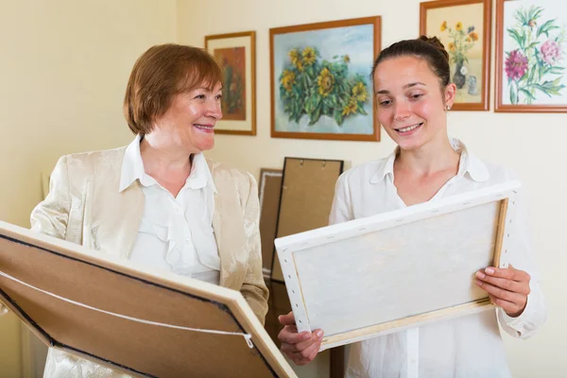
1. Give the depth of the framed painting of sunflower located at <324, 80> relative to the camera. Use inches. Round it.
about 119 inches
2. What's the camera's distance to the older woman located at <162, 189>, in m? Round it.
about 1.94 meters
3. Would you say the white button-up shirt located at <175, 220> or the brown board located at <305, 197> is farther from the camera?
the brown board
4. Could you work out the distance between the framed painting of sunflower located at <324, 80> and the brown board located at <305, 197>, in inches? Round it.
about 15 inches
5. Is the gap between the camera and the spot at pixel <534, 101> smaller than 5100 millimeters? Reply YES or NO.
YES
